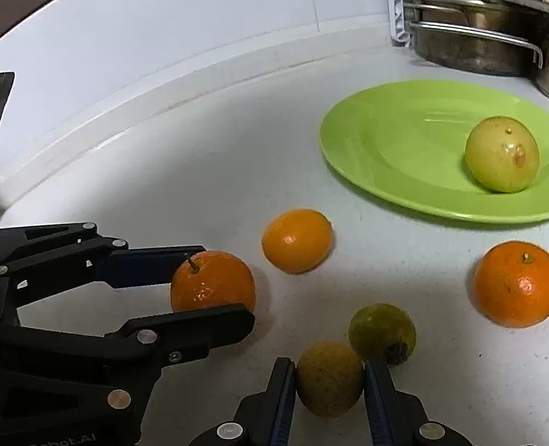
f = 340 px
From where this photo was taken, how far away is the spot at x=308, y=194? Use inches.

9.2 in

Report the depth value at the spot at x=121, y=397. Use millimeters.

78 mm

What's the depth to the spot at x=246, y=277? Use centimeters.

15.1 cm

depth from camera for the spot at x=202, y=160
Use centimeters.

31.3 cm

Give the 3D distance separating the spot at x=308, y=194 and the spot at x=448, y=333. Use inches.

5.3 in

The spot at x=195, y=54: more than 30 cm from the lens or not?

Yes

